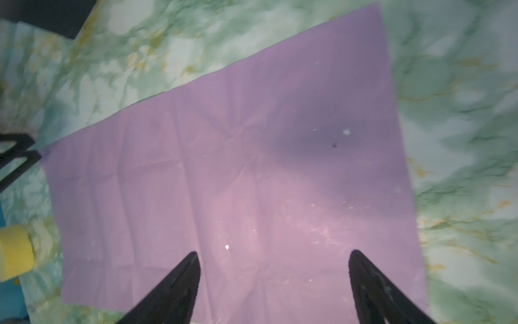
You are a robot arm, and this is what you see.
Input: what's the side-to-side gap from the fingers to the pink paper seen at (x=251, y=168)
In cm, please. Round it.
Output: left by 2
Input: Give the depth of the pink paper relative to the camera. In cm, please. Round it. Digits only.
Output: 18
